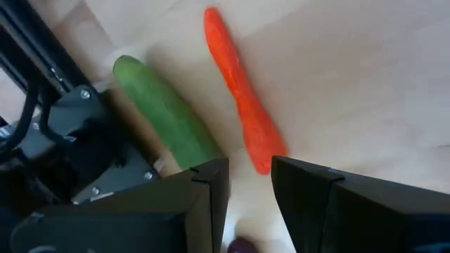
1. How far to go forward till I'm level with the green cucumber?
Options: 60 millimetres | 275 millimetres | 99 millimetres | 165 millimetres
99 millimetres
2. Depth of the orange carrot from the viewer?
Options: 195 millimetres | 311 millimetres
195 millimetres
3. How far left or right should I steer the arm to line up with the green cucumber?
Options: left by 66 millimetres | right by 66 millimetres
left by 66 millimetres
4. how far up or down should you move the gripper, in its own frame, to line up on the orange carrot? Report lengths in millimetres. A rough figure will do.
Up by 7 millimetres
